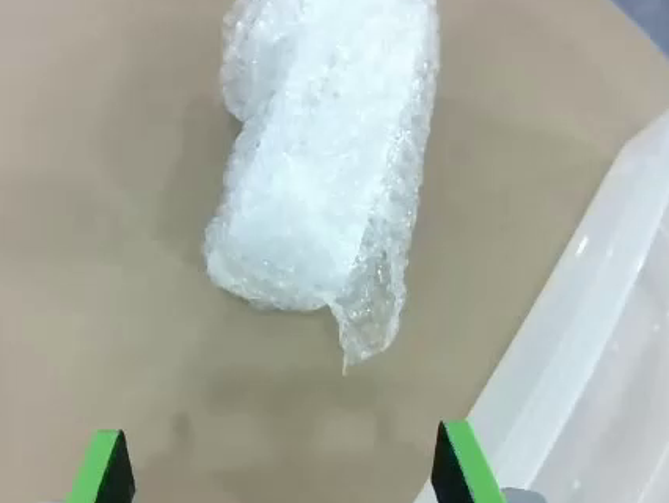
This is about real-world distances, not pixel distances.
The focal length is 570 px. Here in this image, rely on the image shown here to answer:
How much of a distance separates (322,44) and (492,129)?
5.58 inches

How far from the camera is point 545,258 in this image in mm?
308

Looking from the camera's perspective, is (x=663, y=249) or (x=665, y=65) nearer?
(x=663, y=249)

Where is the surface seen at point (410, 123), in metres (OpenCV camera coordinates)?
(0.030, -0.049, 0.215)

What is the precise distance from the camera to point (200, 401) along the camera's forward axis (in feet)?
0.819

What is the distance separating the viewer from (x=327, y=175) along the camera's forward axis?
19.9cm

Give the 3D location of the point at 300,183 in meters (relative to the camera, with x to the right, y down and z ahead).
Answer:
(-0.011, -0.024, 0.197)

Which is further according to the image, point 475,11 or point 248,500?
point 475,11

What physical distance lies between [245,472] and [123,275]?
108 mm

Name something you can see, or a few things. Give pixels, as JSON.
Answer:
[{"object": "clear tub", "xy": [650, 345]}]

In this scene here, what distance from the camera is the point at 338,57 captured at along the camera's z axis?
21.1cm

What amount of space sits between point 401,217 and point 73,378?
161mm

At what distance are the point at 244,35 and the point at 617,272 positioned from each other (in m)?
0.177

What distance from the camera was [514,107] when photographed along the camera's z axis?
323mm

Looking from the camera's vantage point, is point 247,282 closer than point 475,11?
Yes

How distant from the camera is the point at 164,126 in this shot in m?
0.269

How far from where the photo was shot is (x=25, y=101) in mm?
253

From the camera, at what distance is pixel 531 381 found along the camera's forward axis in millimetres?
235
